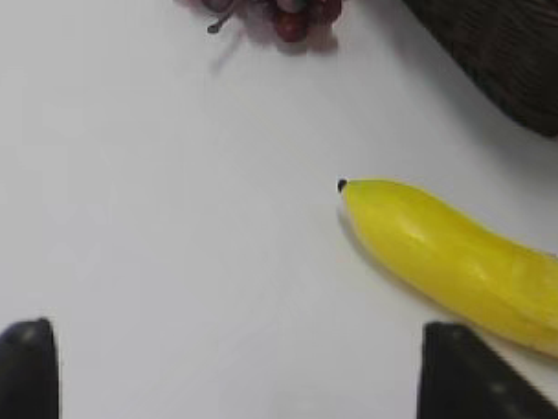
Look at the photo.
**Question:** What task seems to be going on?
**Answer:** Probably picking up toy fruit

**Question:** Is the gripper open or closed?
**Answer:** Open

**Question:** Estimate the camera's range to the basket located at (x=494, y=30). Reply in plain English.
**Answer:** It's about 40.6 cm away.

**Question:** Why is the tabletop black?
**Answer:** The tabletop isn't black; it is white or pale grey.

